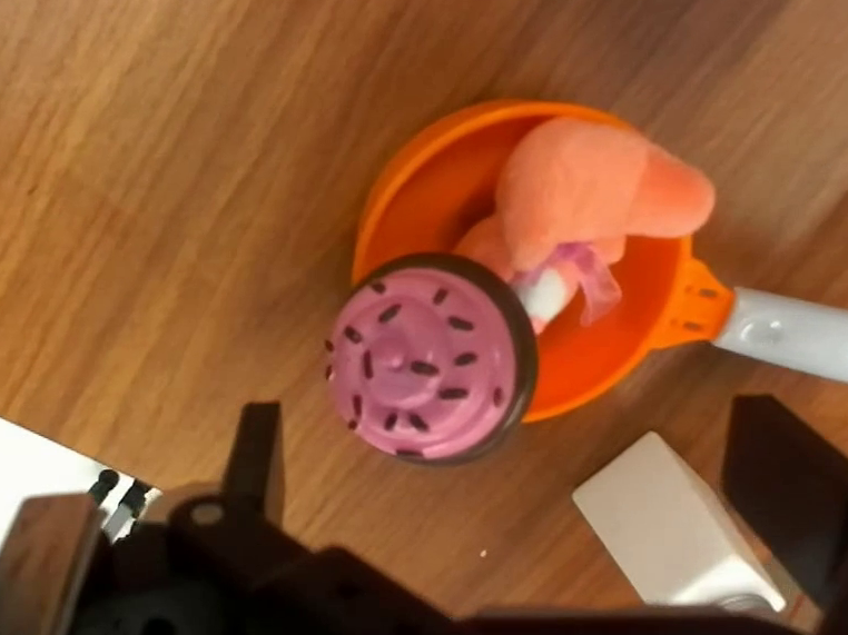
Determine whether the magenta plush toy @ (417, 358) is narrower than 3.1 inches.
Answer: Yes
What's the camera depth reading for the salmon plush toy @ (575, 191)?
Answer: 7.1 inches
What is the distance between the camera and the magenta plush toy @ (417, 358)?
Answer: 6.9 inches
